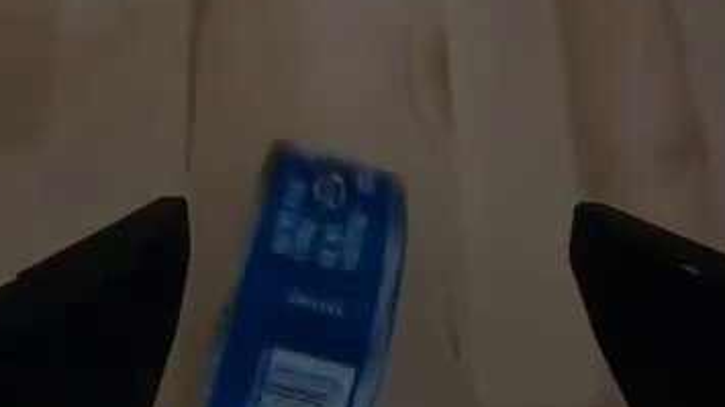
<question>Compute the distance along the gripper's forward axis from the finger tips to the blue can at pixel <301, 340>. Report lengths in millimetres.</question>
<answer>12</answer>
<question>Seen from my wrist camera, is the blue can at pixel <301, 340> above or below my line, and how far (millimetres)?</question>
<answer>31 down</answer>
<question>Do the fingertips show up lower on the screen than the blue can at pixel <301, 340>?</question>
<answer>no</answer>
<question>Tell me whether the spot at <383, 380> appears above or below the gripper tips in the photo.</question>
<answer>below</answer>
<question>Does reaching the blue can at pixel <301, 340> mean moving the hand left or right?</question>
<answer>left</answer>
